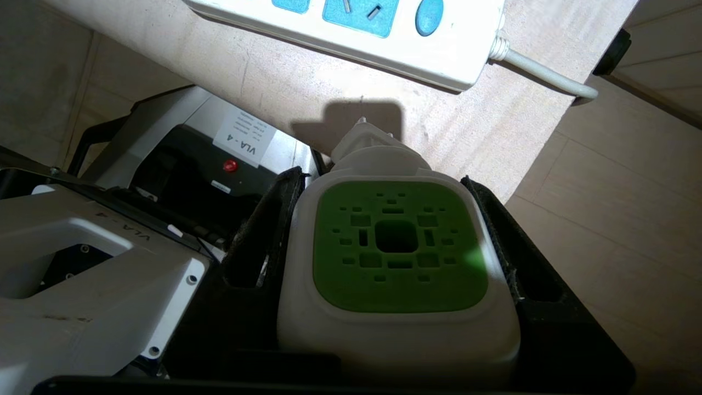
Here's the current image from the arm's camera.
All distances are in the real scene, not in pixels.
distance from the spot at (213, 62) to the spot at (541, 137)	21.3 centimeters
the spot at (532, 224) distance to camera	104.3 centimeters
farther one between the spot at (216, 307) and the spot at (267, 35)	The spot at (267, 35)
the spot at (213, 62) camera range	22.0 centimeters
